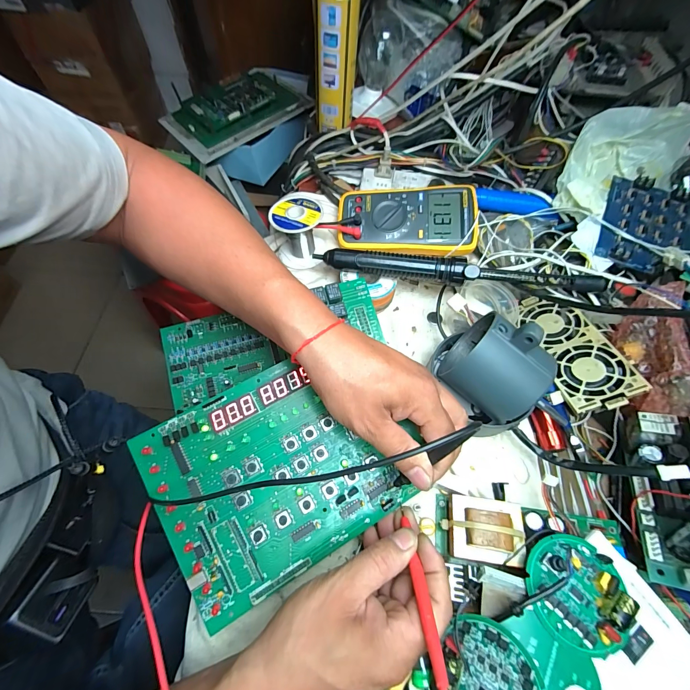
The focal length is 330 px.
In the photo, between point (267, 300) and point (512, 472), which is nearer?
point (267, 300)

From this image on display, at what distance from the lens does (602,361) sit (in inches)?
12.77

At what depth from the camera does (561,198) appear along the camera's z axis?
0.428m

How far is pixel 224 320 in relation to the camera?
35.8cm

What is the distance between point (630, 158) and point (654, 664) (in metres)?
0.509

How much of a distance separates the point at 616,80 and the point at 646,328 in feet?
1.192

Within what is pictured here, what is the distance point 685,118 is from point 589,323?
0.305 m

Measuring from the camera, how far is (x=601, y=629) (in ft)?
0.745

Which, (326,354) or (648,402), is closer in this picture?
(326,354)

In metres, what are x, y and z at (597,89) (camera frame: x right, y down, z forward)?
(0.336, -0.341, 0.442)

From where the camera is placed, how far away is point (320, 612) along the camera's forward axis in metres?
0.207

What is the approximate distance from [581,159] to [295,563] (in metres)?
0.567

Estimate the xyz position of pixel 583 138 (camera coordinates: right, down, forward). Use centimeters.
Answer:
(30.8, -26.7, 42.9)

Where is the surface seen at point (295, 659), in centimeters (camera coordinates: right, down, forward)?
(-2.9, 18.5, 19.5)

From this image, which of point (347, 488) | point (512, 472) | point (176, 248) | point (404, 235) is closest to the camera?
point (176, 248)

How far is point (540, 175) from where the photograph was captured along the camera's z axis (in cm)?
50.8

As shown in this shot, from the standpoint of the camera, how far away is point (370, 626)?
202mm

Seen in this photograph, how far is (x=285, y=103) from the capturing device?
740 millimetres

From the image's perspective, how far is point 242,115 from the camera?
2.356ft

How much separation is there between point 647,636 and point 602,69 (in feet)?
2.038

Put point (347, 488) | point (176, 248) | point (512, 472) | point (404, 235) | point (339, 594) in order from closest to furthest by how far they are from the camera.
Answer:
point (339, 594), point (176, 248), point (347, 488), point (512, 472), point (404, 235)

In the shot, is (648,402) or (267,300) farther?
(648,402)

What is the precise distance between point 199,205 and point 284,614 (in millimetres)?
296
